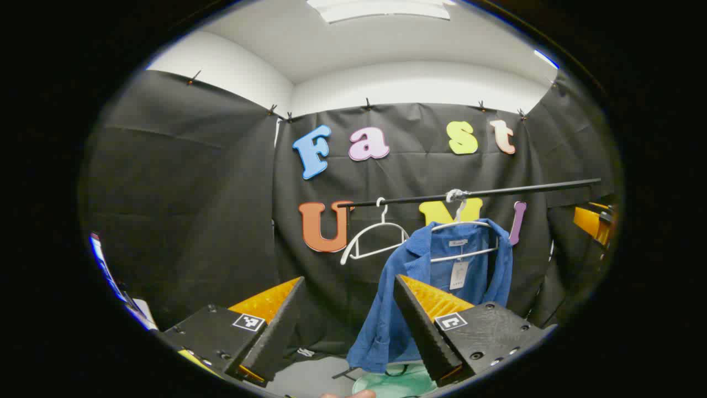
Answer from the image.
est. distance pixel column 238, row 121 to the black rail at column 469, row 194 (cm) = 117
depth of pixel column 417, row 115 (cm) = 92
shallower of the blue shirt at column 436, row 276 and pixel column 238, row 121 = blue shirt at column 436, row 276
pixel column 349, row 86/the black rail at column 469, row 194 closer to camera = black rail at column 469, row 194
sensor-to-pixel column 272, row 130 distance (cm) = 103
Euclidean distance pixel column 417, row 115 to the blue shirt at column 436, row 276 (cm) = 101
